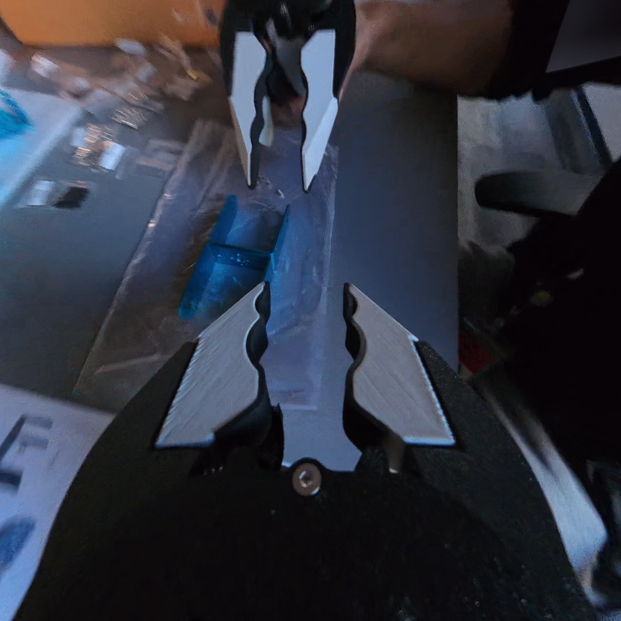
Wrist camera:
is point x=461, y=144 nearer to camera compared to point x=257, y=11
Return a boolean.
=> false
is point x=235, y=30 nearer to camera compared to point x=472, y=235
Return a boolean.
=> true
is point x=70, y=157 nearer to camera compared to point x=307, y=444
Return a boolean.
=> false
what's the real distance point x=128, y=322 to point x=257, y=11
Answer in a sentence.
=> The real-world distance between point x=128, y=322 and point x=257, y=11 is approximately 24.6 centimeters.
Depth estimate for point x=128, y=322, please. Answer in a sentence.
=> The photo places point x=128, y=322 at a depth of 20.9 centimeters.
